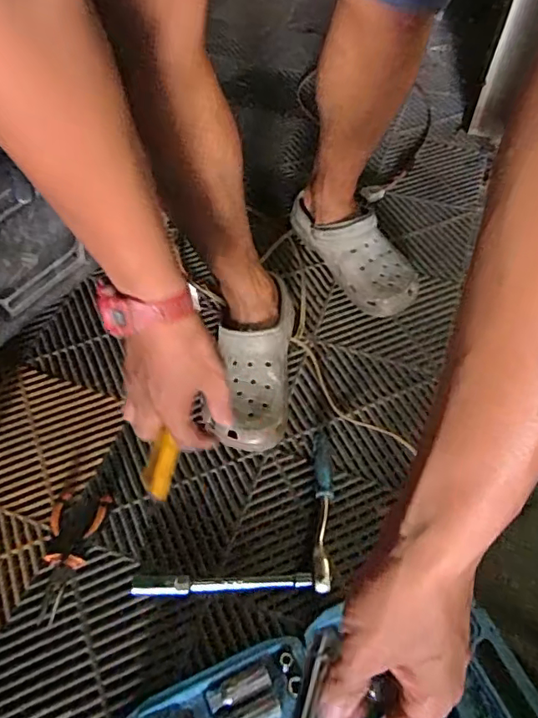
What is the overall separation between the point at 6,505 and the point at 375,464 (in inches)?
18.74

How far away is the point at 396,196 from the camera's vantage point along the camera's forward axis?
103.5 cm

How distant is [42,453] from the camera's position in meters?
0.712

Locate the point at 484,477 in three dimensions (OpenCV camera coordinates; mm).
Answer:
(98, 54, 245)

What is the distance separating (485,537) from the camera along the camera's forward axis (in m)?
0.256

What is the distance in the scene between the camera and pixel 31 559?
2.045ft

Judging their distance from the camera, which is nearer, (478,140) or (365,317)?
(365,317)

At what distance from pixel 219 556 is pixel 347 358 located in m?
0.343

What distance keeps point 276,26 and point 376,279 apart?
121.6cm

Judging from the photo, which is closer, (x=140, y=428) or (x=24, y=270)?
(x=140, y=428)

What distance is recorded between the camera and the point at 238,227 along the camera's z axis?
639 millimetres

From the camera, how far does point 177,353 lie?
0.450m

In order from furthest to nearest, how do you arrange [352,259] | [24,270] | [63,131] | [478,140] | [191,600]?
[478,140] → [352,259] → [24,270] → [191,600] → [63,131]

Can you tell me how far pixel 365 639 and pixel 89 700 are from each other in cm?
40.3

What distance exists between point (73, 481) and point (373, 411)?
41.3cm

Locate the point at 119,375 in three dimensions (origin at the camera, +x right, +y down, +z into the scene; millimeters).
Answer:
(-222, 25, 793)

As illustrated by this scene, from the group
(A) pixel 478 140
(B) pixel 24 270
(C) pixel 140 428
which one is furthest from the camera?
(A) pixel 478 140

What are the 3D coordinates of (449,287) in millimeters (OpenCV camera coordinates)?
(298, -117, 903)

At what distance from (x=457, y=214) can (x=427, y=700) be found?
2.889 ft

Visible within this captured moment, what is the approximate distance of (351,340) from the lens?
0.834m

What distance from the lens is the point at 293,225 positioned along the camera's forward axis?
95.1 cm

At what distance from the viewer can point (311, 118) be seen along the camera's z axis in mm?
1225
